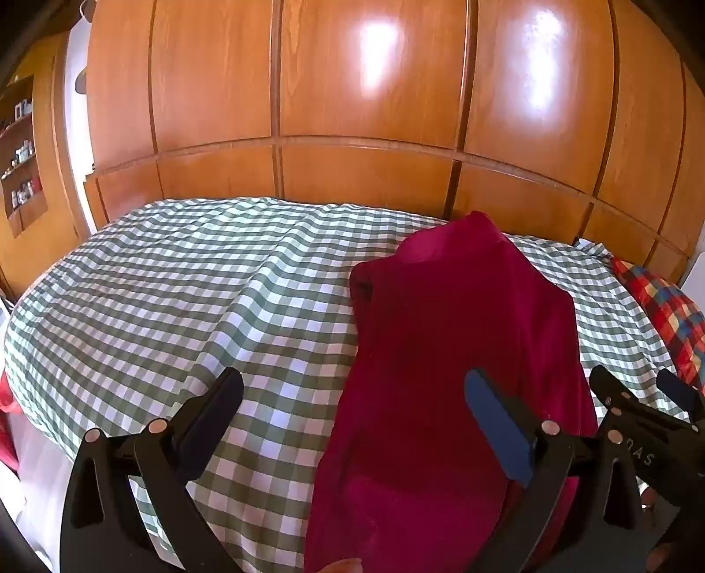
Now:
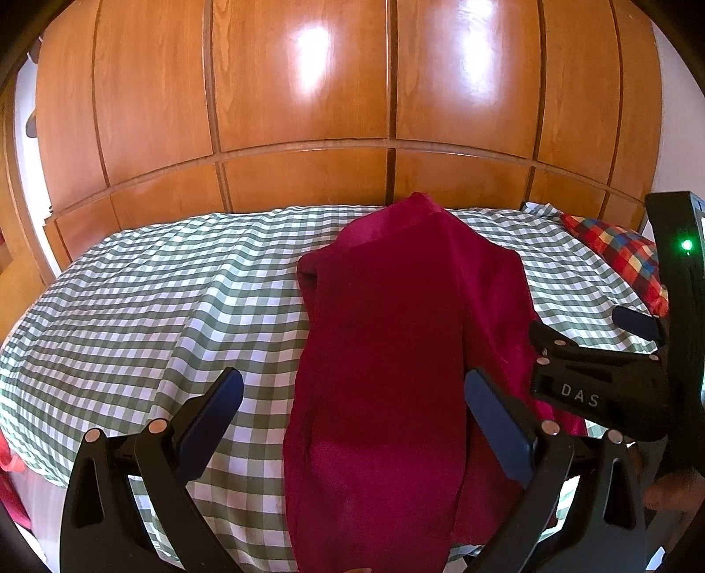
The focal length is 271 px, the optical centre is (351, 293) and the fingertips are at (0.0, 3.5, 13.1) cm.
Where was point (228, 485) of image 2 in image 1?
[247, 499]
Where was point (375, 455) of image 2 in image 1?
[412, 495]
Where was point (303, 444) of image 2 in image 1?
[338, 473]
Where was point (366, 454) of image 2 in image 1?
[403, 493]
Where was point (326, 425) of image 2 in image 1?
[364, 456]
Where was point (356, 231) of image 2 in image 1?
[416, 245]
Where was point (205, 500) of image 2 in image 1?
[219, 510]
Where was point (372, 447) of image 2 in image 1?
[411, 487]
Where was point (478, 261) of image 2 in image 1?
[533, 298]
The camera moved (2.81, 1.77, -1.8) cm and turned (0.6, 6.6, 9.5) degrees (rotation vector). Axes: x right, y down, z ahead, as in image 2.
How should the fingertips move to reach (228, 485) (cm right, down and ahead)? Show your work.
In image 1: (247, 499)
Lens distortion: too large to triangulate
Depth by eye ≈ 15.3 cm
Right of the camera ≈ -9.4 cm
Down from the camera ≈ 14.7 cm
Offset = (right, down, depth) - fingertips = (-9.4, 14.7, 15.3) - (0.0, 3.5, 13.1) = (-9.4, 11.2, 2.2) cm
If I closed now, would that point be between the fingertips? no
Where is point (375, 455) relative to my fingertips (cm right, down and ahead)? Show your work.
In image 1: (412, 495)
Lens distortion: too large to triangulate
Depth by eye ≈ 15.6 cm
Right of the camera ≈ 1.6 cm
Down from the camera ≈ 10.7 cm
Offset = (right, down, depth) - fingertips = (1.6, 10.7, 15.6) - (0.0, 3.5, 13.1) = (1.6, 7.2, 2.5) cm
If I closed now, would that point be between the fingertips? no
